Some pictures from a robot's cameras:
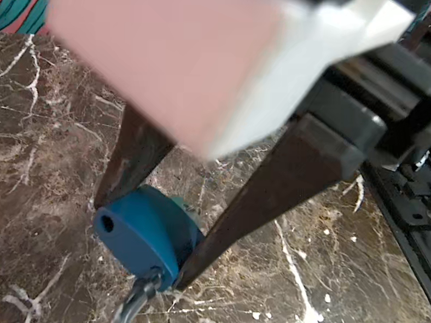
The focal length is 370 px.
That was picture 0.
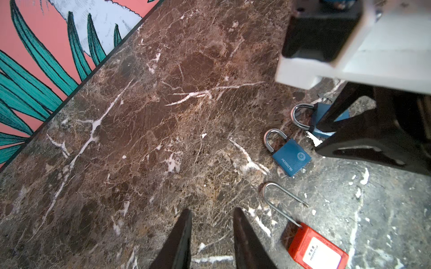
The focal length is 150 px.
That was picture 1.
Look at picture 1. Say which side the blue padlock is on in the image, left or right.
Right.
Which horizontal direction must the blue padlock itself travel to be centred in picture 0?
Right.
